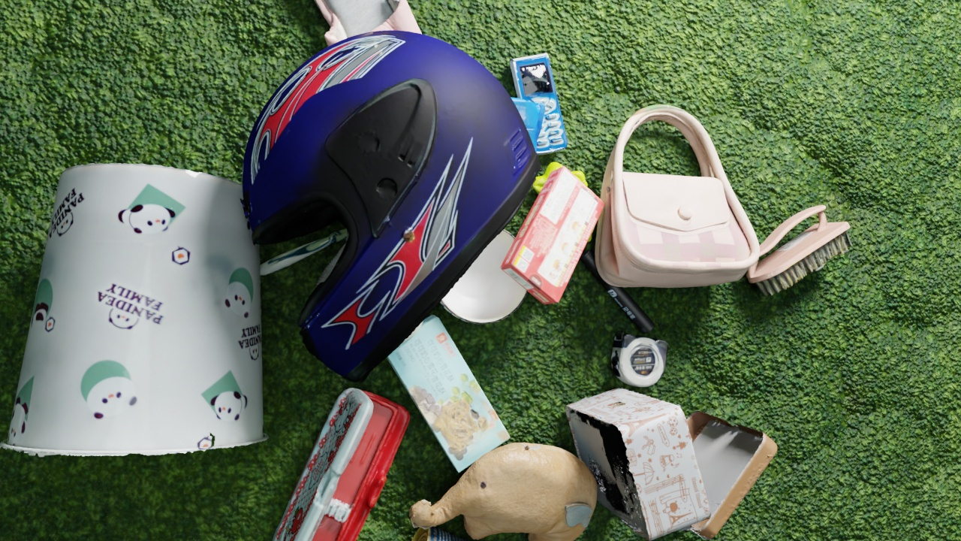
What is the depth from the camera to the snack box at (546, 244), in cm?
80.9
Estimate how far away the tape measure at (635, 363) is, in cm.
87.8
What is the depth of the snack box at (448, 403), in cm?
81.4
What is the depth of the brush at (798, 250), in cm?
91.4
